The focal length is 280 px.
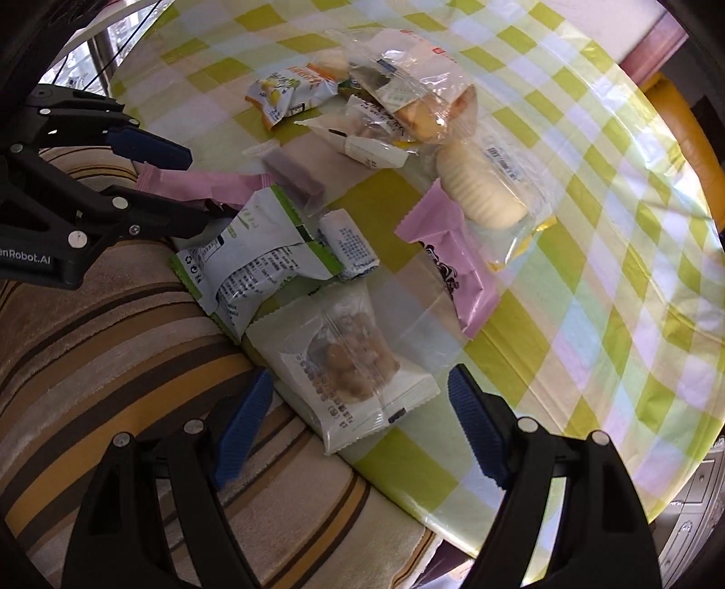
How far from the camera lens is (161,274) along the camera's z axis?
0.11 m

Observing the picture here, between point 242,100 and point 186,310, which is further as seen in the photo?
point 242,100

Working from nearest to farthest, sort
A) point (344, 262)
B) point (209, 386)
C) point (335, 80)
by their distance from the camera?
1. point (209, 386)
2. point (344, 262)
3. point (335, 80)

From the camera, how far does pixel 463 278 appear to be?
0.14 m

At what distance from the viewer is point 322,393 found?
4.40 inches

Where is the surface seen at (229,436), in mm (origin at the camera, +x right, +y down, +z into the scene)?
(-39, 41, 69)

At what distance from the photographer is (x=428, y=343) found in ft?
0.48

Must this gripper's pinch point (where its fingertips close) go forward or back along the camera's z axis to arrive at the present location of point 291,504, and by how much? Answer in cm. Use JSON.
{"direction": "back", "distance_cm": 4.0}

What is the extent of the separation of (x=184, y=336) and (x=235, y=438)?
0.192 feet

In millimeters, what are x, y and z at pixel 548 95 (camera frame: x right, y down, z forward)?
(276, -299, 257)

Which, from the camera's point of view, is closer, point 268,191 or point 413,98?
point 413,98

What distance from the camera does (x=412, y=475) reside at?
125 mm

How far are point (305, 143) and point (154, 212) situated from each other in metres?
0.11

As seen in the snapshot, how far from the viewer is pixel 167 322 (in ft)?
0.34

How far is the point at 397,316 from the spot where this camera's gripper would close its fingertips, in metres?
0.04

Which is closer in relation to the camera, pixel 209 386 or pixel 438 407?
pixel 209 386

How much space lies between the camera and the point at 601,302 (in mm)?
190

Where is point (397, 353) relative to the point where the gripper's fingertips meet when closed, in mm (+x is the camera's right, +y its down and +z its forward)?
(17, -9, 12)

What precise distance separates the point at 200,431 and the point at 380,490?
0.340 feet

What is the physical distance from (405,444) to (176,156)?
20.7 cm

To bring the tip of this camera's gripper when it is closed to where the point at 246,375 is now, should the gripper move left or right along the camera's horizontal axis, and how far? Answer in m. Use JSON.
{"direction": "left", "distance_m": 0.056}

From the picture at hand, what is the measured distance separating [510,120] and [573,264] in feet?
0.58

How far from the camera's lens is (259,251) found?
11.2cm

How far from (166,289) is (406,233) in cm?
11.8

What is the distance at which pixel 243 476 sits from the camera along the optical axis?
85 mm

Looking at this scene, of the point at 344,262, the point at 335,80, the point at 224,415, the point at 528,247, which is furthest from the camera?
the point at 528,247

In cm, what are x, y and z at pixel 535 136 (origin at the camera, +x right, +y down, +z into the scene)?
(20.2, -18.9, 23.7)
